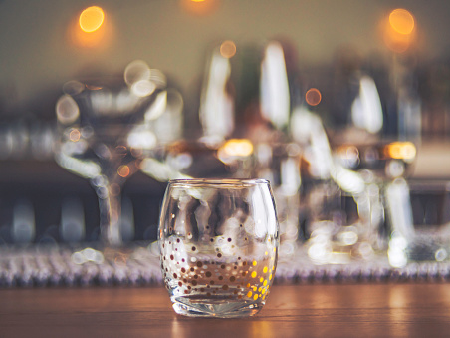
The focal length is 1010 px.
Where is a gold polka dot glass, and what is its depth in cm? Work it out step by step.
Location: (218, 245)
Edge pixels: (217, 316), (219, 179)
Size in the image = sqrt((219 - 217)^2 + (316 - 179)^2) = 137 px
Real size ≈ 8.6 cm
Depth = focal length * real size / size in the image = 1010 * 8.6 / 137 = 63.4 cm
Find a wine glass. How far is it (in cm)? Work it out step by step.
Location: (375, 126)
Edge pixels: (371, 56), (379, 249)
Size in the image = sqrt((379 - 371)^2 + (249 - 56)^2) = 193 px
Real size ≈ 22.8 cm
Depth = focal length * real size / size in the image = 1010 * 22.8 / 193 = 119.3 cm
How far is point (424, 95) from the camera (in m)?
2.54
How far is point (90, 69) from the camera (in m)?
2.61
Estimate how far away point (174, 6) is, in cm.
270.5
